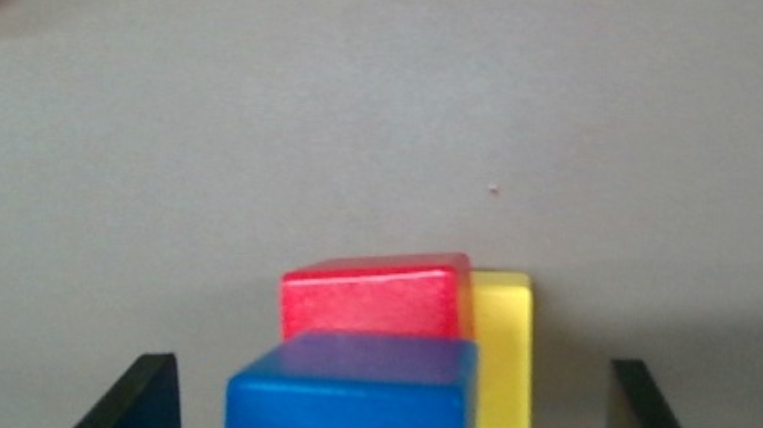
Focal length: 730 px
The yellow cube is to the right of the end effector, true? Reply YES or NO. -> YES
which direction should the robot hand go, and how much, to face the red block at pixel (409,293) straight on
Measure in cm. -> Approximately 0.0 cm right and 0.7 cm up.
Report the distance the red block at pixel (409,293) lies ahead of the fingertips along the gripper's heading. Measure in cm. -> Roughly 3.4 cm ahead of the tips.
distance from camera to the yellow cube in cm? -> I'd say 24.3 cm.
